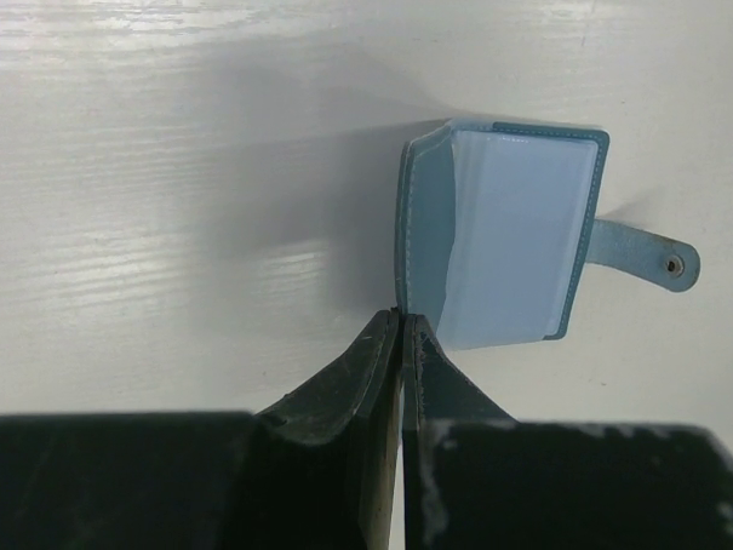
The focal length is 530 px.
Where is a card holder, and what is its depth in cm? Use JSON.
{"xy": [499, 231], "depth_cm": 21.5}
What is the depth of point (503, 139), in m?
0.20
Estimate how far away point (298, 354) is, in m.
0.23
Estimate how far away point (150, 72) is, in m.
0.18
